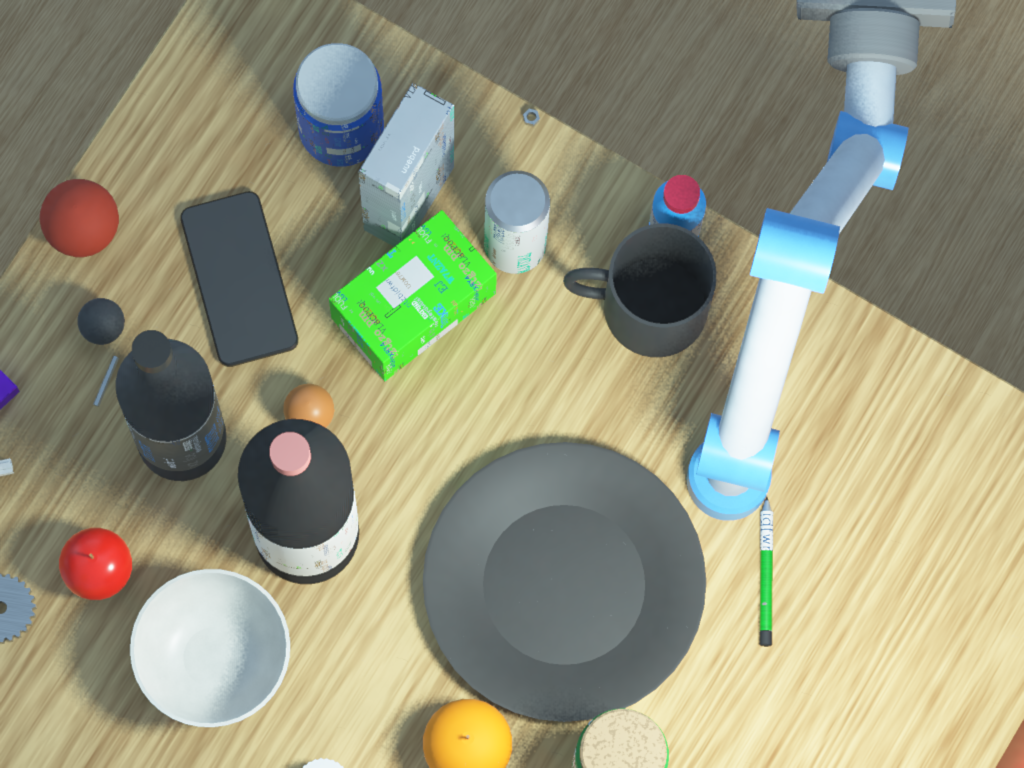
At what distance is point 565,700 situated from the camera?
2.848m

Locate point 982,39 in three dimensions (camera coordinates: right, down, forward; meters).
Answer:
(0.503, -0.368, 3.689)

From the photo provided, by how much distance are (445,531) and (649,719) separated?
0.868ft

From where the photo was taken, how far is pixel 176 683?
2853 mm

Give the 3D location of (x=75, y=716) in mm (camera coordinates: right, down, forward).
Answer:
(-361, 275, 2854)

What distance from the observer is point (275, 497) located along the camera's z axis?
2633 mm

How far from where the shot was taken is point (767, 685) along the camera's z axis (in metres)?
2.869

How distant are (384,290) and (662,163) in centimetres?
83.2

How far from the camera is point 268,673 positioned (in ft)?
9.336

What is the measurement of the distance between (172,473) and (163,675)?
0.168 metres

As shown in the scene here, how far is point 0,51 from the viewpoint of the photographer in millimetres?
3668

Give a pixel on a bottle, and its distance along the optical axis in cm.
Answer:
(679, 204), 285.4 cm

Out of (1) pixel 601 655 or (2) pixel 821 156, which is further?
(2) pixel 821 156

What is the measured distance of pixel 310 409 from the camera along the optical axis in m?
2.876

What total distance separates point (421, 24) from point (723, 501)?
38.72 inches

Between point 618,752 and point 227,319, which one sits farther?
point 227,319

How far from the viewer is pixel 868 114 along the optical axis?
281.4cm

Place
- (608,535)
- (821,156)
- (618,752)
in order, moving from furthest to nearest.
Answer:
(821,156)
(608,535)
(618,752)
